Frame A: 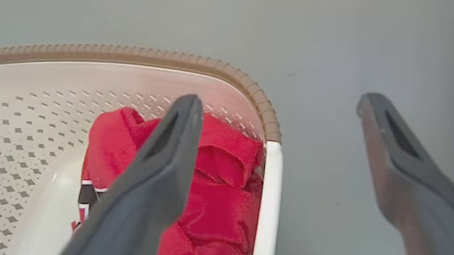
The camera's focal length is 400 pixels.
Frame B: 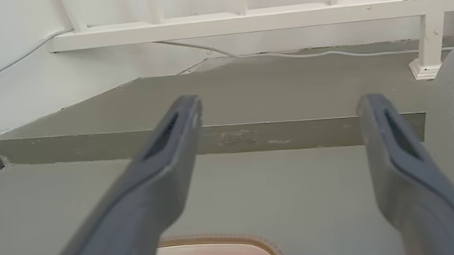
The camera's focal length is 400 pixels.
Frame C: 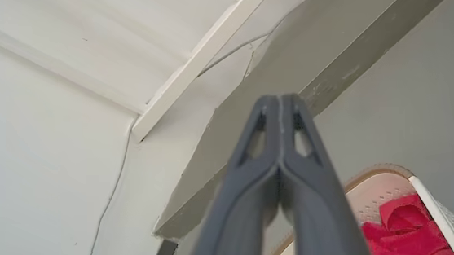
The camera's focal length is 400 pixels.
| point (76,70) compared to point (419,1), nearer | point (419,1) |
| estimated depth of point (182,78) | 0.951 metres |
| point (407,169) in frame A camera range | 0.081 metres |
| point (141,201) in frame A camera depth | 0.082 metres |
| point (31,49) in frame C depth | 0.910 metres |
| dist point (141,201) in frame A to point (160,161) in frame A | 0.011 metres |
